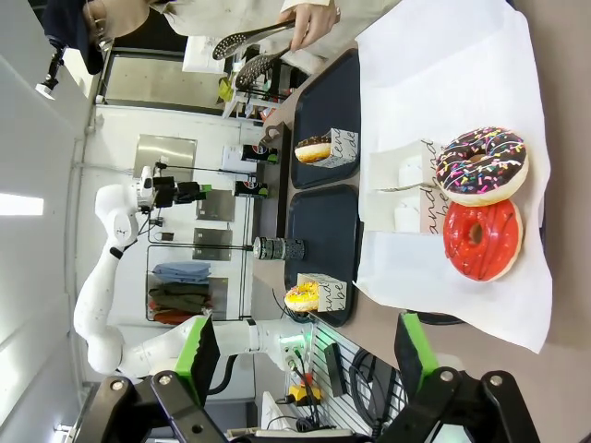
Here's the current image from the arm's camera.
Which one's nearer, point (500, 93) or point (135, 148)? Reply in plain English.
For point (500, 93) versus point (135, 148), closer to the camera is point (500, 93).

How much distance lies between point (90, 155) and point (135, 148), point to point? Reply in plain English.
A string stretched from point (90, 155) to point (135, 148) would measure 0.67 metres.

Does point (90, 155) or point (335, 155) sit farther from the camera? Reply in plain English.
Checking point (90, 155) against point (335, 155), the farther from the camera turns out to be point (90, 155).

